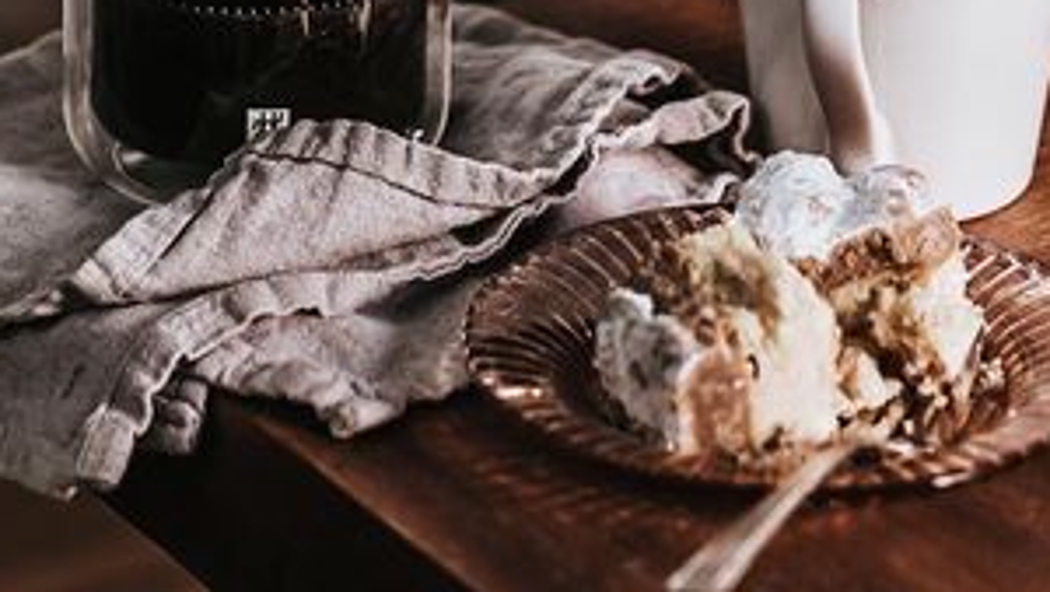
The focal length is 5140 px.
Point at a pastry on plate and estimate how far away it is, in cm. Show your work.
Location: (796, 320)
Endpoints: (600, 380), (964, 267)
Apparent size = √((964 - 600)² + (380 - 267)²) = 381 px
Real size ≈ 8.7 cm
Depth = focal length × real size / apparent size = 5140 × 8.7 / 381 = 117.4 cm
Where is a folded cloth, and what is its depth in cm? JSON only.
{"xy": [222, 260], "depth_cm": 124.3}
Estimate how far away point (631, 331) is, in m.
1.16
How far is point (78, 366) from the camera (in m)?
1.23
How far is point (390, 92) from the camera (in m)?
1.31
